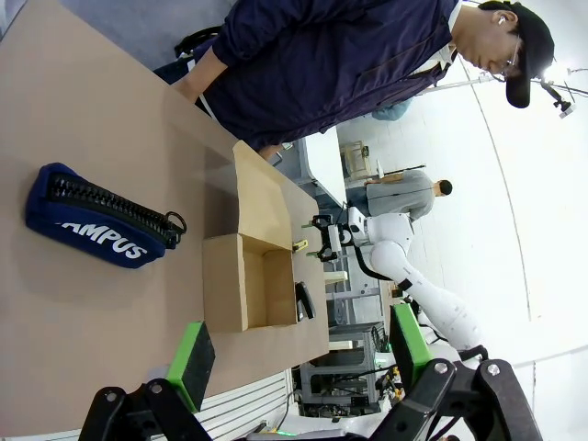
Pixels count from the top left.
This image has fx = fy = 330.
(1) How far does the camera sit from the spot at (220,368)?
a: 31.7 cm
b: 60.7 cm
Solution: b
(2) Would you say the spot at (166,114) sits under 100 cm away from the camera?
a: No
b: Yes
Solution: b
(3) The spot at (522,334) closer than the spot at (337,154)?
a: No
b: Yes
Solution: a
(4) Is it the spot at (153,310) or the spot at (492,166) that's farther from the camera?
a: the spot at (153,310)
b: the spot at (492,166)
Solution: b
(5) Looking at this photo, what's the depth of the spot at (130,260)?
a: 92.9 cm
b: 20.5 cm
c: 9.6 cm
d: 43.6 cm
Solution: d
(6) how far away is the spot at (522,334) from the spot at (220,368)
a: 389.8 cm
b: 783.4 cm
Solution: a
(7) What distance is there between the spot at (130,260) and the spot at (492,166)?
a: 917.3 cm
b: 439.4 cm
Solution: b
